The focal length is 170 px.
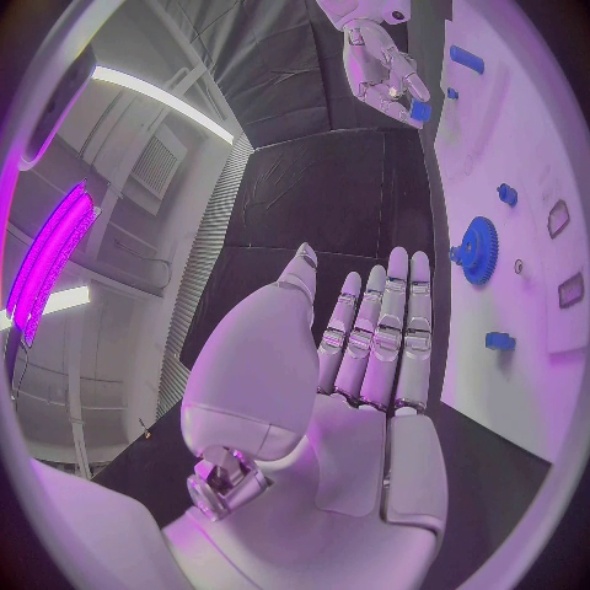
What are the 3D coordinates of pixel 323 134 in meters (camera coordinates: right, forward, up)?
(0.181, 0.955, 0.930)

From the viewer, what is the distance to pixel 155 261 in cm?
156.3

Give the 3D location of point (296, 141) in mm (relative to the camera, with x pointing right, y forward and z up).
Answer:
(-12, 1030, 930)

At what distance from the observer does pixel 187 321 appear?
4.249 ft

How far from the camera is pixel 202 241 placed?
1.378 m

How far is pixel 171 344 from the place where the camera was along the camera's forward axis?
1364 mm

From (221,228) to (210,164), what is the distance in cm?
94.0

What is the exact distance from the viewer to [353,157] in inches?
32.52

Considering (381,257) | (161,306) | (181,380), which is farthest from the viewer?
(161,306)

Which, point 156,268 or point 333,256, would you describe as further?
point 156,268

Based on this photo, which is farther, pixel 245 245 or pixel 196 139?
pixel 196 139

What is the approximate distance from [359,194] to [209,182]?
1617mm

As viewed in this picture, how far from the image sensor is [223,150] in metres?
1.556

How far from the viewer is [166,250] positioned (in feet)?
5.098

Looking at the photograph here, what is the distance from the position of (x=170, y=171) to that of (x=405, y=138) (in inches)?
97.71

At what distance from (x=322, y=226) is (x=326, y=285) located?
0.254 meters

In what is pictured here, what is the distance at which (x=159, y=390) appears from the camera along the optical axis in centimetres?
136.8

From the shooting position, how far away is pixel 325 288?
2.490 feet

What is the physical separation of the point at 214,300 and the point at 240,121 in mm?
1212

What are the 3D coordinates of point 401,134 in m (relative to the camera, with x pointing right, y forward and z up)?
(0.660, 0.744, 0.839)

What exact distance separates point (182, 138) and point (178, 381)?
2.342m

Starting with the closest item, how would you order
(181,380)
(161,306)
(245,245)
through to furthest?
1. (245,245)
2. (181,380)
3. (161,306)

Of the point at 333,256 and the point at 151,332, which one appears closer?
the point at 333,256
